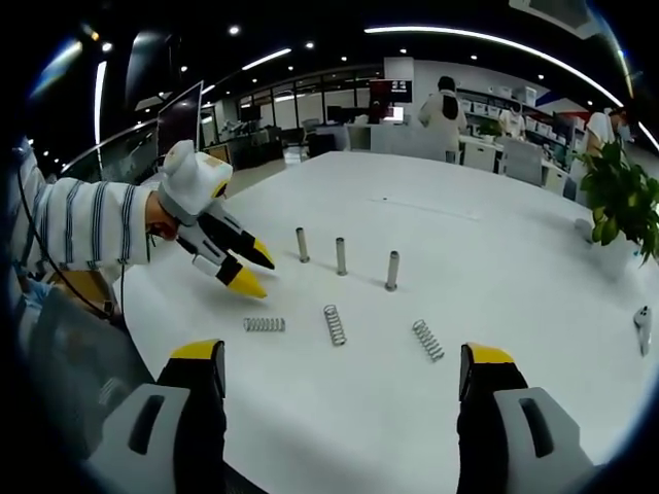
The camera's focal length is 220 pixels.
what is distance of the springs at (332,324) to the camera
Say it as you would aloud.
=> Ten inches.
what is distance of the surface at (258,365) to the camera
Say it as you would aloud.
=> Eight inches.
what is distance of the surface at (233,417) to the camera
Say it as you would aloud.
=> Six inches.
what is distance of the surface at (291,356) to the camera
Say it as you would aloud.
=> Eight inches.
